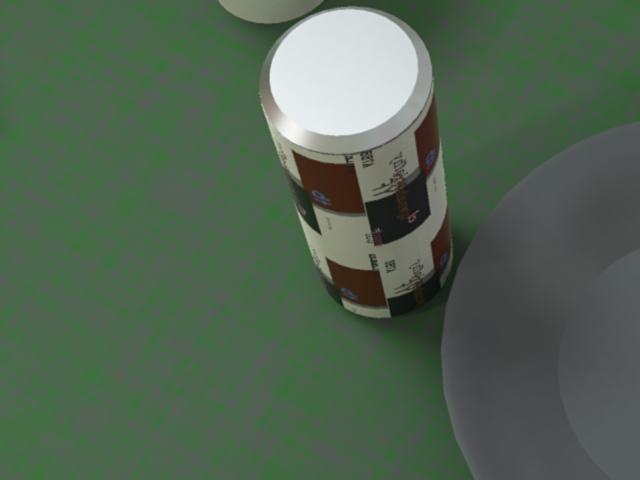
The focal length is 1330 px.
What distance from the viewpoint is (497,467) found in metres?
0.456

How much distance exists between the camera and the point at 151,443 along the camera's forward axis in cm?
49.9

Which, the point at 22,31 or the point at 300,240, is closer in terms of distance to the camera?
the point at 300,240

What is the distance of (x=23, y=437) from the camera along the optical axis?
50.8cm

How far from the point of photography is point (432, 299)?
0.509m

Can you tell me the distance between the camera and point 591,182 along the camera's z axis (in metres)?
0.502

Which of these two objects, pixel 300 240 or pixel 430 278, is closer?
pixel 430 278

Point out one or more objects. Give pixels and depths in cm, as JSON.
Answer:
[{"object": "can", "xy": [362, 156], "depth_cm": 39.5}]

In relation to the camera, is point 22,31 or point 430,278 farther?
point 22,31

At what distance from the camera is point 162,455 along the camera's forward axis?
497 mm

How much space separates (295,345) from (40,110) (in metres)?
0.161

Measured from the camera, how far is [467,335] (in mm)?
478

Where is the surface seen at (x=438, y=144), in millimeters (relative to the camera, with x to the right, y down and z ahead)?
(38, -31, 431)

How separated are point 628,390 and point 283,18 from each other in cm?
21.8

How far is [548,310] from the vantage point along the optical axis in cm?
49.3

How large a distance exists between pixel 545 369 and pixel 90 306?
180 millimetres

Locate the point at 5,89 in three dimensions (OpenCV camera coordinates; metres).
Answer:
(-0.138, -0.066, 0.581)

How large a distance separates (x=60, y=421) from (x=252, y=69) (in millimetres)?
169
